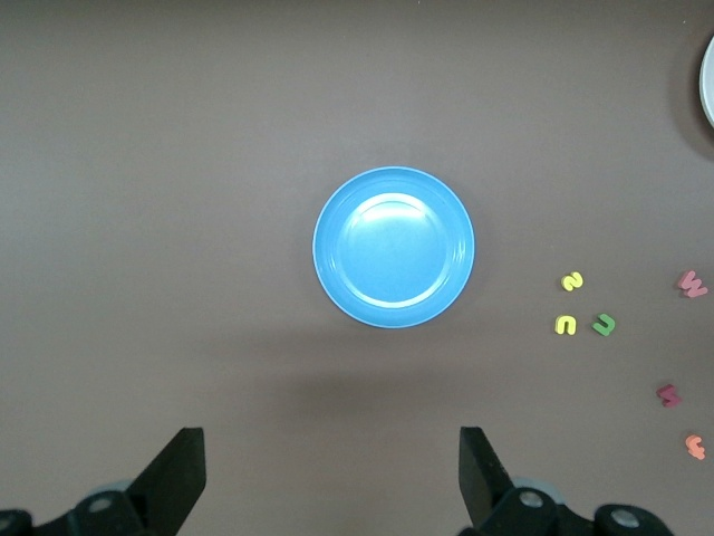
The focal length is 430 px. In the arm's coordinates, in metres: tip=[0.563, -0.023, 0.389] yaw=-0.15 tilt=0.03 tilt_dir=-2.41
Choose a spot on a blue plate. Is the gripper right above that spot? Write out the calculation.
Blue plate: at (393, 242)
Going straight down, the gripper lands at: (358, 288)
Gap right in the picture ~ 0.044 m
Gap up in the picture ~ 0.056 m
Picture right, in the arm's axes = (cos(yaw), sin(yaw)) = (cos(-0.15), sin(-0.15)) = (0.989, -0.149)
Picture up, in the arm's axes = (-sin(yaw), cos(yaw)) = (0.149, 0.989)
Move = gap right * picture right + gap up * picture up = 0.044 * (0.989, -0.149) + 0.056 * (0.149, 0.989) = (0.052, 0.049) m
New position = tip + move = (0.563, -0.023) + (0.052, 0.049) = (0.615, 0.026) m
Distance to move = sqrt(0.052**2 + 0.049**2) = 0.071 m
Lined up (within 0.02 m)? 0.071 >= 0.02, so no
